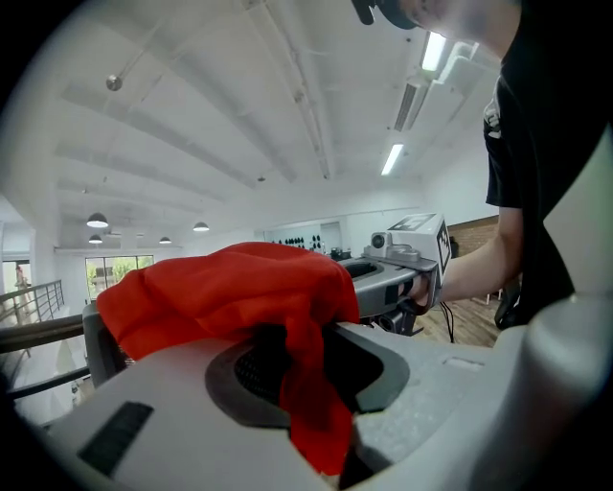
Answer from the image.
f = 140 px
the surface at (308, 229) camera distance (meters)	5.47
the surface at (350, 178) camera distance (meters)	4.23
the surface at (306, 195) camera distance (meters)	4.54
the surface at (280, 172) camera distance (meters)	3.77
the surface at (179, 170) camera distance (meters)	2.84
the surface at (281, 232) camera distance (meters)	5.66
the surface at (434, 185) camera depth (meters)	3.10
